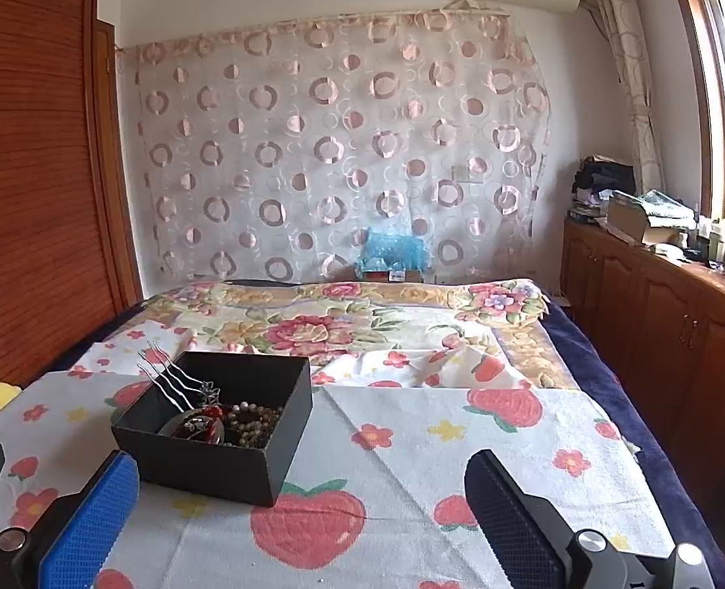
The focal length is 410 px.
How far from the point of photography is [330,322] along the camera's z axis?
1.28 m

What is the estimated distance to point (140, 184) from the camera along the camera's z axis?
82.66 inches

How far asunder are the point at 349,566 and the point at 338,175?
2.05m

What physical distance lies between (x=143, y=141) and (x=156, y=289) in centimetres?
94.2

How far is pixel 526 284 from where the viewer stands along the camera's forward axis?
4.634 ft

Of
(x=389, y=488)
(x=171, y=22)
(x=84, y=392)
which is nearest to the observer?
(x=389, y=488)

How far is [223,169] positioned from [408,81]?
3.634ft

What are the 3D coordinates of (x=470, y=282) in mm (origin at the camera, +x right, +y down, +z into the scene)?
(604, -76, 2203)

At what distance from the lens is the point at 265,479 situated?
0.798 feet

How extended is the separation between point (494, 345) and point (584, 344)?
11.46 inches

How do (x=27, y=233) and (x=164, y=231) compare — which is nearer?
(x=27, y=233)

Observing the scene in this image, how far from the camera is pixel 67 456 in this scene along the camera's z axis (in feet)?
0.93

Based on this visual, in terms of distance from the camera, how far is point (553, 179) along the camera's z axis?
2015mm

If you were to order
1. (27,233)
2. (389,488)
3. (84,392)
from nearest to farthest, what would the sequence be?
(389,488)
(84,392)
(27,233)

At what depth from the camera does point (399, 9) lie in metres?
1.80

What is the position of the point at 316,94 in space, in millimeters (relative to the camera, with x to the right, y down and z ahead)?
(-206, -1059, 1950)

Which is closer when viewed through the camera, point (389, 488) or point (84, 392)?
point (389, 488)

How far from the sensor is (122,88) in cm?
190.2

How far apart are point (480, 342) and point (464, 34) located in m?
1.67

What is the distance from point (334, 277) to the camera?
89.22 inches

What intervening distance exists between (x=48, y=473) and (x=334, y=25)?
2.25 metres

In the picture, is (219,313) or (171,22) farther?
(171,22)

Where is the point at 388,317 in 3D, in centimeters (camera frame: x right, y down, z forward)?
(8.2, 7.1, 129.5)
